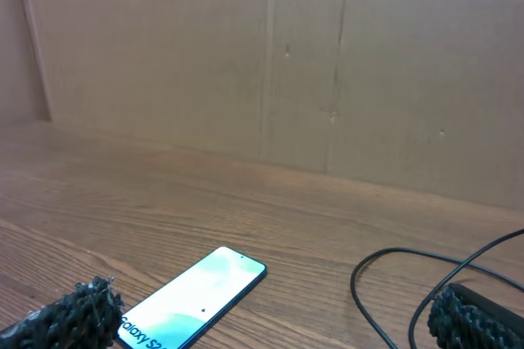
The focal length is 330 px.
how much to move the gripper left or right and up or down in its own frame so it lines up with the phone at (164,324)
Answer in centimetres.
Move the gripper 11.2 cm left and 17.8 cm down.
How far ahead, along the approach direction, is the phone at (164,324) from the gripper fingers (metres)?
That'd be 0.146 m.
